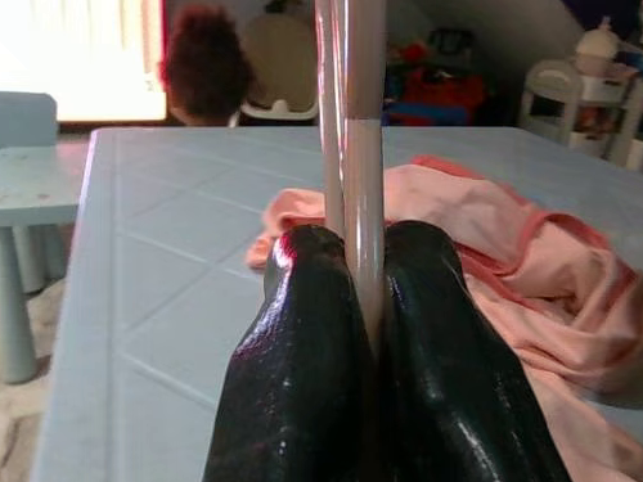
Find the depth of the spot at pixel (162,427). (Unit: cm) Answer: 22.7 centimeters
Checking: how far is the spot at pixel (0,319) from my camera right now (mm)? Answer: 1202 millimeters
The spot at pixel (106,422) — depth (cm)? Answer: 22.8 centimeters
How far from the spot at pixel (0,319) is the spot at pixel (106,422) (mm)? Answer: 1171 millimeters
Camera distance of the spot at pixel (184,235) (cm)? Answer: 41.4 centimeters
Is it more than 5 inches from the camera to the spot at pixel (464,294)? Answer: No
